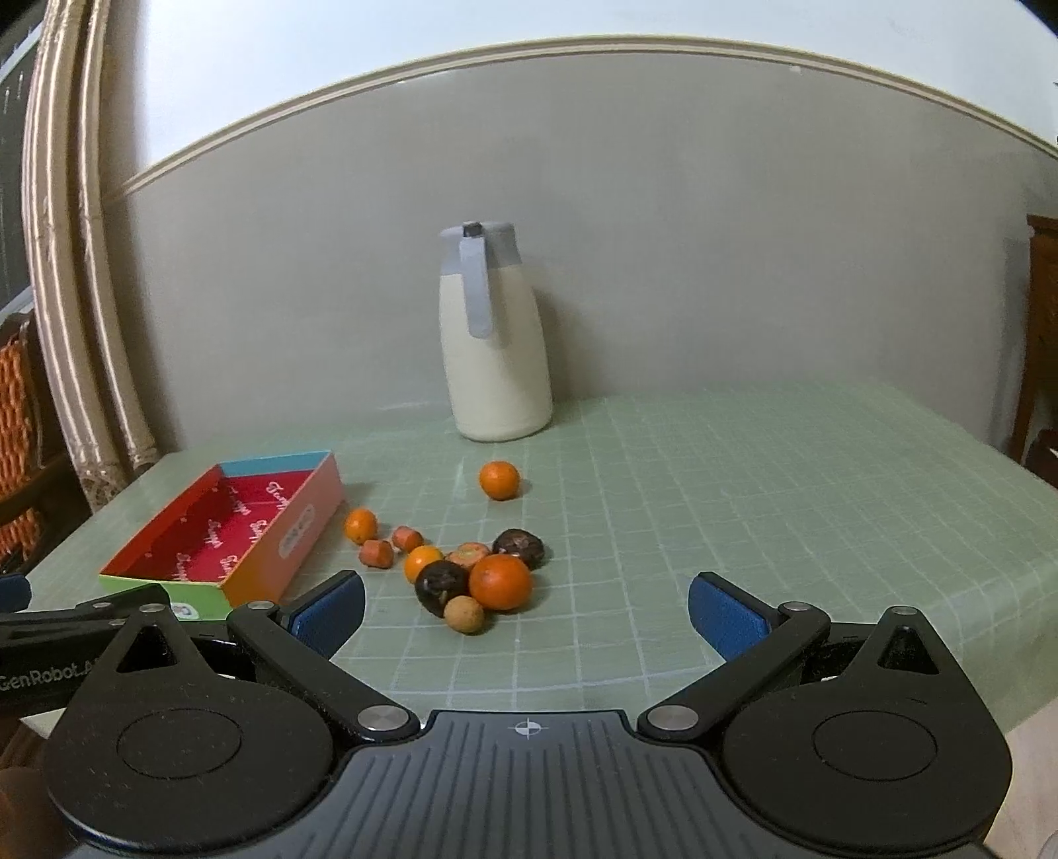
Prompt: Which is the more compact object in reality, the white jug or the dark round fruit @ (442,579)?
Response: the dark round fruit

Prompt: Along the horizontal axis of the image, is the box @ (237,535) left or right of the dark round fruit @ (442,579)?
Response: left

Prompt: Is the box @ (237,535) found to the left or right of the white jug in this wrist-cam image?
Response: left

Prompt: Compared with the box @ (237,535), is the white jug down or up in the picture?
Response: up

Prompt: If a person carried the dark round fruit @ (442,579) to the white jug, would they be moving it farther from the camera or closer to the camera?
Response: farther

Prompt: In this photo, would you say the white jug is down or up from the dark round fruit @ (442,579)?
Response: up

